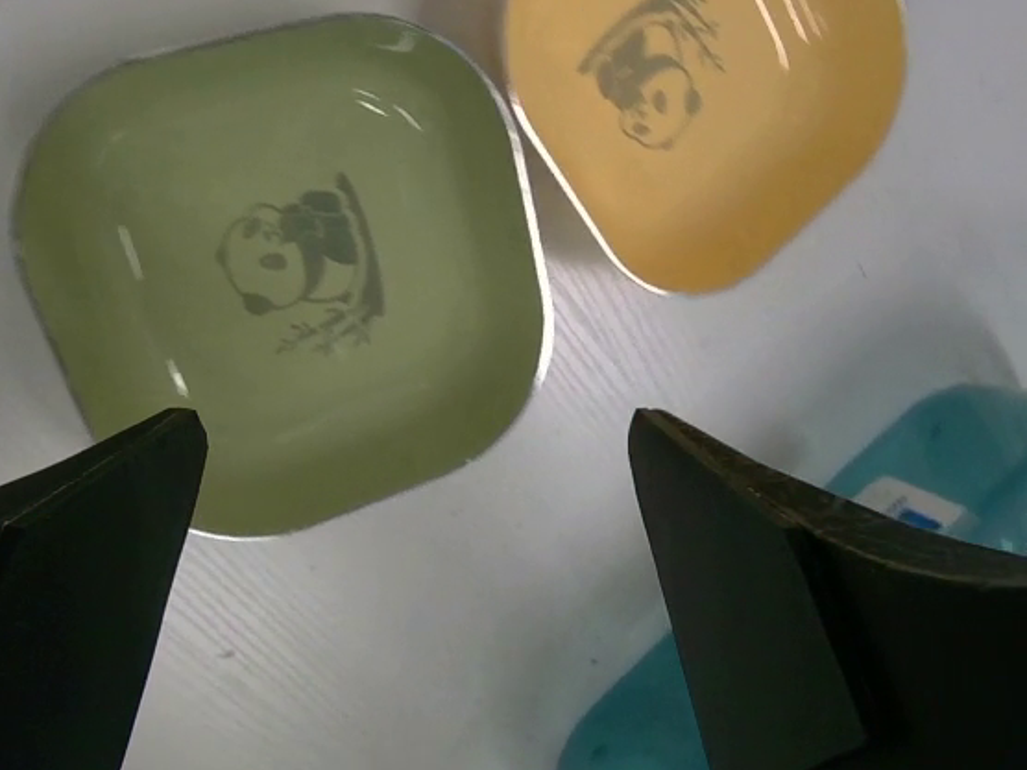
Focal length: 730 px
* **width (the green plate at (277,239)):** 0.143 m
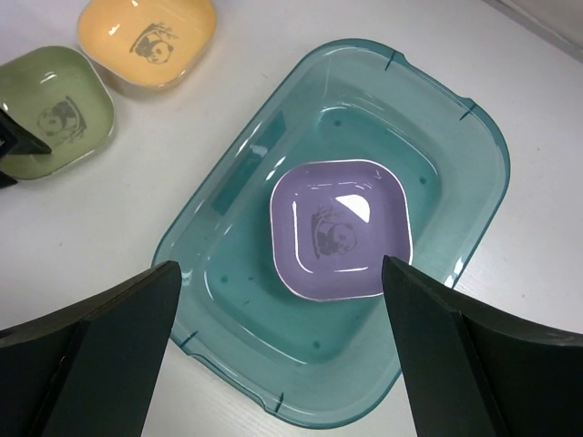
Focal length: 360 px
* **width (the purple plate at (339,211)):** 0.142 m
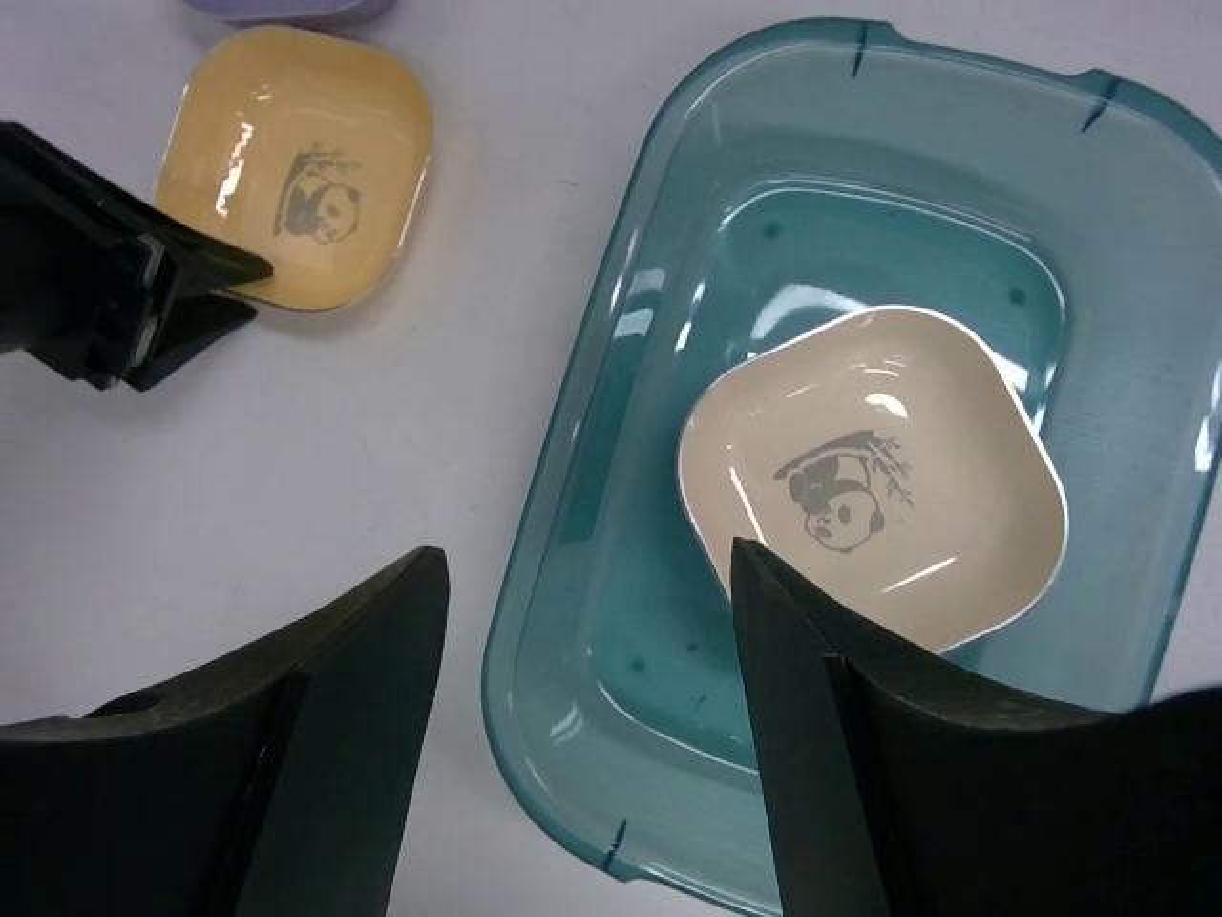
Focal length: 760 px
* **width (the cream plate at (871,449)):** 0.147 m
